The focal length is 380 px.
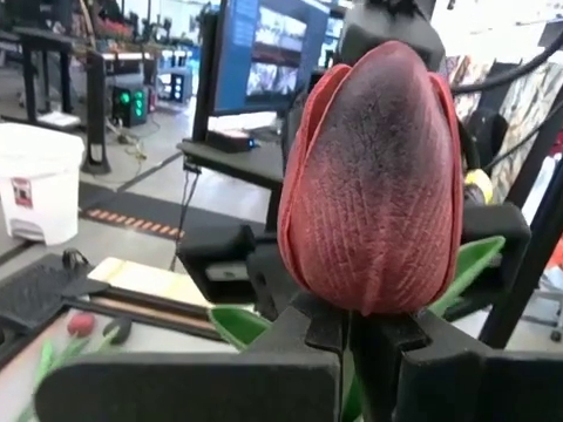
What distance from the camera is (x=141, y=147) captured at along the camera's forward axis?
4.226m

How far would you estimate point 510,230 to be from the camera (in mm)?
173

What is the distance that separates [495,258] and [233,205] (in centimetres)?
309.2

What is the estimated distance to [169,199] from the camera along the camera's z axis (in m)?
3.156

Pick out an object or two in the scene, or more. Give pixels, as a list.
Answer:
- maroon tulip (370, 176)

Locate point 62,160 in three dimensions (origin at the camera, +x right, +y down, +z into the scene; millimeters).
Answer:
(-1186, -277, 2144)

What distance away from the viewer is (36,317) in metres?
0.641

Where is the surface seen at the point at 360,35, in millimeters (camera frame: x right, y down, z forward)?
(44, -96, 206)

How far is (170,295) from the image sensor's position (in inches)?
29.98

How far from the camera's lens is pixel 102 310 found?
68.8cm

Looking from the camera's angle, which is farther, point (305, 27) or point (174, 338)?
point (305, 27)

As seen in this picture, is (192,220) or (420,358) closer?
(420,358)

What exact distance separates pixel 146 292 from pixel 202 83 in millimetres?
630

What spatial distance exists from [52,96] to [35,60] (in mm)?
393

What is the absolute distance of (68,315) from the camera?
672mm

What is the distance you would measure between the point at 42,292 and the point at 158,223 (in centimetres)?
166.8

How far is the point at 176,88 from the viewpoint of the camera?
5601 mm

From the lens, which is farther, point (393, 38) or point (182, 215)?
point (182, 215)
